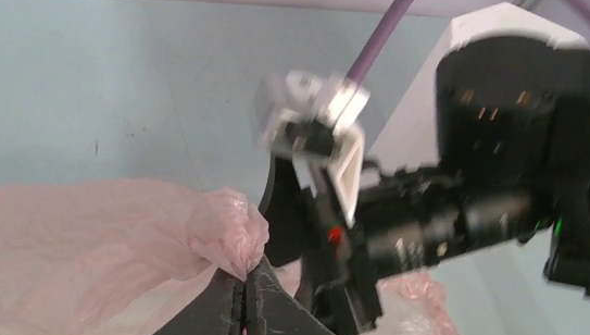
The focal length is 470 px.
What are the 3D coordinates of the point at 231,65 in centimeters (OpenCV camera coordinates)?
(-9.7, -15.3, 71.7)

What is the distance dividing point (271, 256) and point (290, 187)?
0.193 ft

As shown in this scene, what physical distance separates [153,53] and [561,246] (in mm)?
587

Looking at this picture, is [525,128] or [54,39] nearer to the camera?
[525,128]

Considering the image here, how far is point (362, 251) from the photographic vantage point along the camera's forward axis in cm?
24.0

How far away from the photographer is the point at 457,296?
0.650 meters

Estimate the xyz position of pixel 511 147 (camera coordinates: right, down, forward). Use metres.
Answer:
(0.100, -0.009, 0.229)

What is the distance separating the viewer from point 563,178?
0.773 feet

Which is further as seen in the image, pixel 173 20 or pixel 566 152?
pixel 173 20

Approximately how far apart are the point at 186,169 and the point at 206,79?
156 millimetres

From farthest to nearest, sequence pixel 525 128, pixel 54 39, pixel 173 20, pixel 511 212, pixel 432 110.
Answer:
1. pixel 173 20
2. pixel 54 39
3. pixel 432 110
4. pixel 511 212
5. pixel 525 128

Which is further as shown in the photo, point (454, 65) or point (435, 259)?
point (435, 259)

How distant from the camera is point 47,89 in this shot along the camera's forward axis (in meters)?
0.588

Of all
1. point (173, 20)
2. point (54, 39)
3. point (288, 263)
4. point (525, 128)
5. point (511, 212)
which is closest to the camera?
point (525, 128)

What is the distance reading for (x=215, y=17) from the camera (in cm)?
75.4

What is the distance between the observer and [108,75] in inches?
24.84

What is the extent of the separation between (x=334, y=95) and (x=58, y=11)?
59.2 cm

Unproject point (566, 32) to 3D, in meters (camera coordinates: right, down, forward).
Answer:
(0.277, -0.138, 0.518)

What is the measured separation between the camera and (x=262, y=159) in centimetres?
65.2

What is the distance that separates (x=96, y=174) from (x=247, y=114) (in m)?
0.231

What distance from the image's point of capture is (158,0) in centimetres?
73.0

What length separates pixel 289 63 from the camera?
29.98 inches

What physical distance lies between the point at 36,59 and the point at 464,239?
58.7cm
